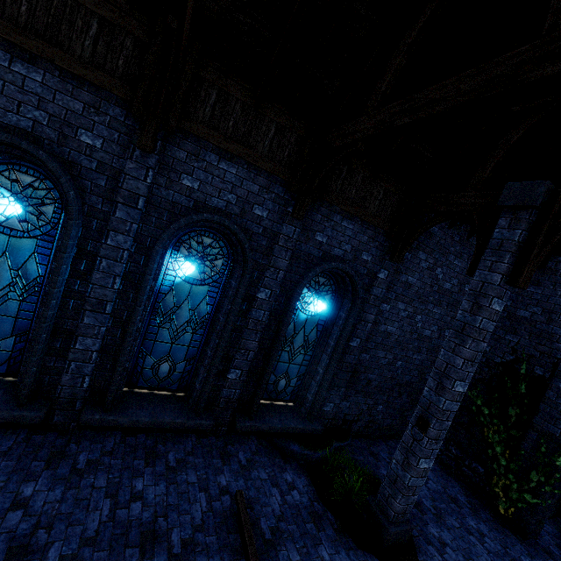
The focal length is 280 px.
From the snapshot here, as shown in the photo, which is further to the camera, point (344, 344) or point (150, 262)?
point (344, 344)

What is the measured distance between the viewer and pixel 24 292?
4840 millimetres

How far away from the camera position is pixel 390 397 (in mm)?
8695

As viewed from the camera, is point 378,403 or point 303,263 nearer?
point 303,263

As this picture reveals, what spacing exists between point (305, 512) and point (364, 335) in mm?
4087

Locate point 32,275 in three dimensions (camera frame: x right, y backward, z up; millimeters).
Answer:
(-4266, -4832, 83)

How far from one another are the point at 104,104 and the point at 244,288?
377 centimetres

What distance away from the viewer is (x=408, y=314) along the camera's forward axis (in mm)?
8125

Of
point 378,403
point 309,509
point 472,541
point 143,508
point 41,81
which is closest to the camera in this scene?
point 41,81

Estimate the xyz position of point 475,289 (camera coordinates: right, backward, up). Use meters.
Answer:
(3.50, -5.04, -0.17)

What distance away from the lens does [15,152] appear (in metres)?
4.05

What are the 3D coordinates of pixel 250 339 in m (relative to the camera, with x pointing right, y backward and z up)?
(-0.67, -6.24, -1.32)

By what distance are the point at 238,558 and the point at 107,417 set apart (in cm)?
318

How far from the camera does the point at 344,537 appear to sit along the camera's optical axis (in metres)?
5.17

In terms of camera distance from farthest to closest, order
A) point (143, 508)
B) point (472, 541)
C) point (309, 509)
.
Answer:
point (472, 541)
point (309, 509)
point (143, 508)

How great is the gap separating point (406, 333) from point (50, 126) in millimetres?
9092

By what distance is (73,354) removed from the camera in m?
4.95

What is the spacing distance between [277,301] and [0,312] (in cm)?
496

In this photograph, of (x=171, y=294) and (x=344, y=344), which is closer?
(x=171, y=294)

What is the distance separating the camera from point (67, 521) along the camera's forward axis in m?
3.90

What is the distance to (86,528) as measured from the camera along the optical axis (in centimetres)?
390

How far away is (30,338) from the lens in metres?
4.66

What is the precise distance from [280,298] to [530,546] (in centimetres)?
845
